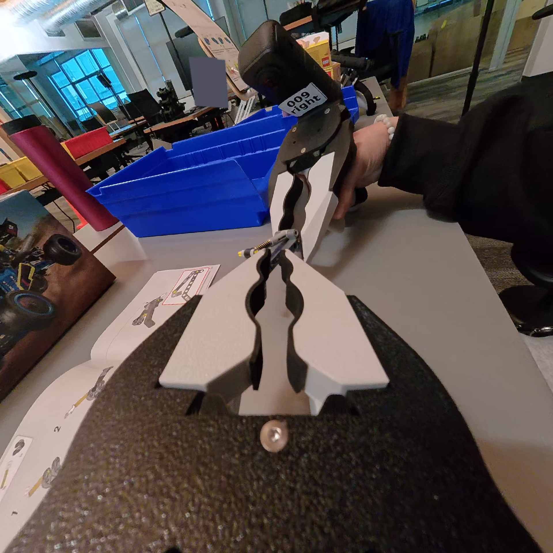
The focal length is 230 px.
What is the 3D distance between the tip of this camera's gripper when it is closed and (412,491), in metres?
0.125

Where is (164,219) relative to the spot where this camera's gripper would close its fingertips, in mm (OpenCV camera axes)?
(-186, -81, 231)

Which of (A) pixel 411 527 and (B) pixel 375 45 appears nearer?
(A) pixel 411 527

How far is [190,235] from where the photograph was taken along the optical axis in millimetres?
392

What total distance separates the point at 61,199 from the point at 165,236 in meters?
4.410

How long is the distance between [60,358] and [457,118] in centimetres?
346.9

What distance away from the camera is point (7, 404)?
0.230m

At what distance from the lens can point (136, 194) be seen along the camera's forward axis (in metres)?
0.351

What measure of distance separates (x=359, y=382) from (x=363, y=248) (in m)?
0.214

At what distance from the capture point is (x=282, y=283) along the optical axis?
0.251 meters

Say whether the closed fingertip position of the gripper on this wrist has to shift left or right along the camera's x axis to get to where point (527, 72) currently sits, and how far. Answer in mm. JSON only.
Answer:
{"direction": "right", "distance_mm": 2785}

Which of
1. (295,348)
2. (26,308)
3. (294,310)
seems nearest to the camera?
(295,348)

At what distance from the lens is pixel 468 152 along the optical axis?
8.03 inches

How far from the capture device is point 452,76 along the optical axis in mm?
3671

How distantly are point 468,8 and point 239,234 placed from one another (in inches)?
224.49

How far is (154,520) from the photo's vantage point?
0.129 feet

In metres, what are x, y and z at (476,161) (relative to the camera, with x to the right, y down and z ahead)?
(0.181, -0.104, 0.210)

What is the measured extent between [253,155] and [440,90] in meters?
4.357

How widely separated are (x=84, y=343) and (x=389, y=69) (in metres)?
3.616

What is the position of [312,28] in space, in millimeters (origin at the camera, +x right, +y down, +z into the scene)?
(306, -2126, 1993)

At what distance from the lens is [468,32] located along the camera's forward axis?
3.475m

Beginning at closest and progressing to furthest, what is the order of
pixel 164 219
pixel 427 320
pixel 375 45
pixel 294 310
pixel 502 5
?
pixel 294 310, pixel 427 320, pixel 164 219, pixel 375 45, pixel 502 5

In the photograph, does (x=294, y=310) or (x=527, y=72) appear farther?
(x=527, y=72)

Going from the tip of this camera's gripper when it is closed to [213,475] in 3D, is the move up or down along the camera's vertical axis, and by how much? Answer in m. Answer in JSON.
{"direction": "down", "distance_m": 0.052}

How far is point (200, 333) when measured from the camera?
79mm

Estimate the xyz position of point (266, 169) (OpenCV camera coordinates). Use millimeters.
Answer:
(-20, -219, 474)
